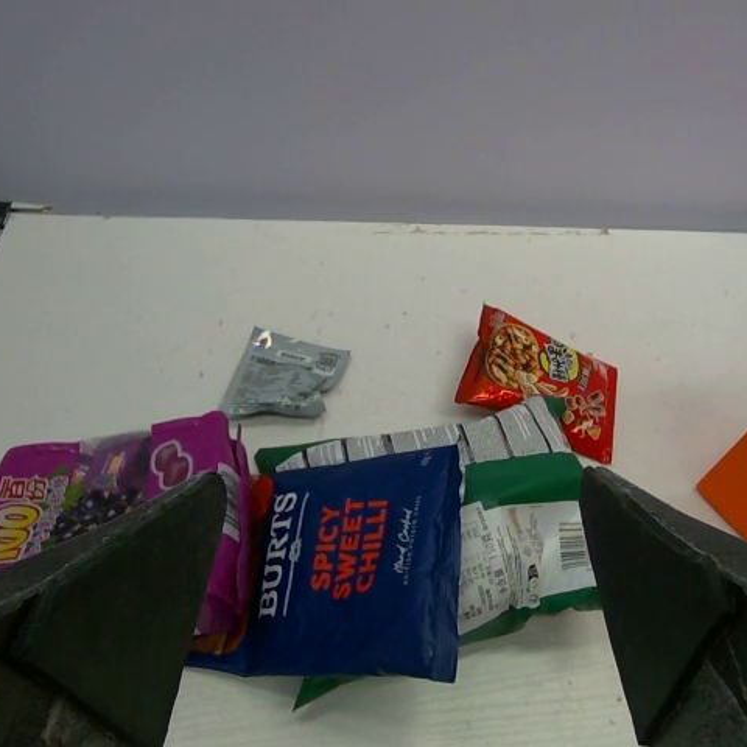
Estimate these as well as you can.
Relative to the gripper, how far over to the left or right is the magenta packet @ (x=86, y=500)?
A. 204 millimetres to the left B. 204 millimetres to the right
A

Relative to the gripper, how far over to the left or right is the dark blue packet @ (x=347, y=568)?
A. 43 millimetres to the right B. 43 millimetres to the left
B

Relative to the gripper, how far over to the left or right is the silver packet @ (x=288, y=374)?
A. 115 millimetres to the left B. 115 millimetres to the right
A

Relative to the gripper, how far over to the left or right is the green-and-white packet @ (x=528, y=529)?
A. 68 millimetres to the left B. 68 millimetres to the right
B

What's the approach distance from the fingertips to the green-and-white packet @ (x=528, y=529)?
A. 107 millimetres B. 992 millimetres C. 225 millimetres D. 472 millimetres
A

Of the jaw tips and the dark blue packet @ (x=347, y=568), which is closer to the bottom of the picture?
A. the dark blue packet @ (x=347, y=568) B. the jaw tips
A

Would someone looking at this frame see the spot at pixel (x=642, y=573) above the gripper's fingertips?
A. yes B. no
B

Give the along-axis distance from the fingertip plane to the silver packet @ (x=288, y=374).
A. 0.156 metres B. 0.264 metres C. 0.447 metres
B

